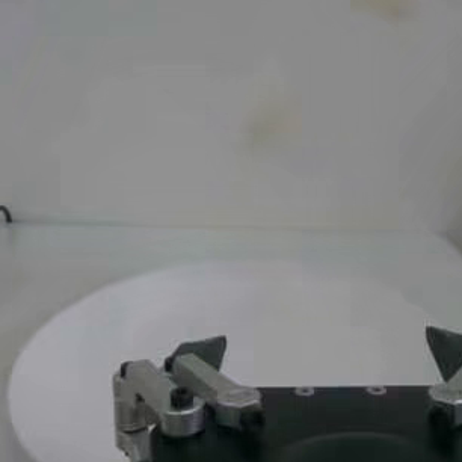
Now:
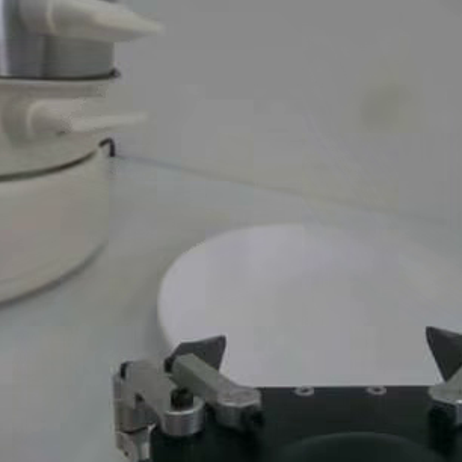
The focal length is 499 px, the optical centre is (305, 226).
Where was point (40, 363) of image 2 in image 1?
out of view
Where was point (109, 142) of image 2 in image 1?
[1, 209]
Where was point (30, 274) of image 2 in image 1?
out of view
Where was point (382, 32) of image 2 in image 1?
[248, 61]
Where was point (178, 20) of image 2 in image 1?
[49, 79]
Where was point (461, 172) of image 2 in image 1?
[351, 181]
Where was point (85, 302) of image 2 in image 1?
out of view
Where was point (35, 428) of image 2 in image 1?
out of view
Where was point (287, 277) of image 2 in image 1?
[169, 319]
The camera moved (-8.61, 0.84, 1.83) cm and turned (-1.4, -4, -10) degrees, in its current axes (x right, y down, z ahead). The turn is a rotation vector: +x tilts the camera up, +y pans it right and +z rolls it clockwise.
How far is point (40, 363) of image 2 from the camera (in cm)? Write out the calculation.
Match in image 1: out of view, so can't triangulate
Depth ~ 28.8 cm
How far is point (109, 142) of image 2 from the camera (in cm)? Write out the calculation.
Match in image 1: (1, 209)
Lens distortion: small
With the camera's turn undone = (1, 209) rotated by (1.4, 4, 10) degrees = (54, 150)
Parallax in x = 54 - 109 = -55 px
Pixels from centre = 54 - 305 = -251 px
Depth = (focal length * move right - pixels from centre * move ahead) / parallax = (499 * (-8.61) - (-251) * 1.83) / (-55) = (-4296.39 - (-459.33)) / (-55) = -3837.06 / (-55) = 69.8 cm
